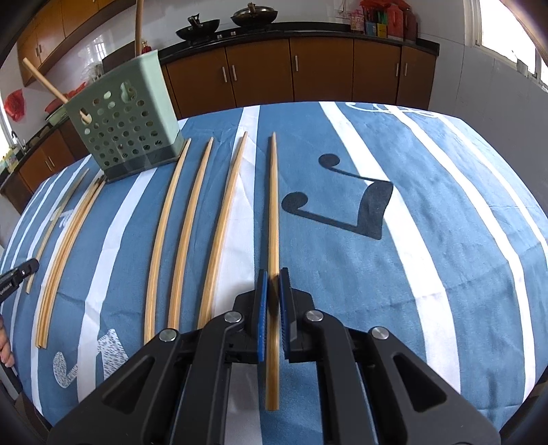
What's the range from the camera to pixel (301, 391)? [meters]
~0.084 meters.
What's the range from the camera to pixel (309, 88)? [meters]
~1.124 meters.
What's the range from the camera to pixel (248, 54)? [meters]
~0.917 meters.
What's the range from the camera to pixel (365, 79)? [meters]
~1.062 meters.
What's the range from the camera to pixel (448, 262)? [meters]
~0.117 meters.
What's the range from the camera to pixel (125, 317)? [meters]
~0.114 meters.
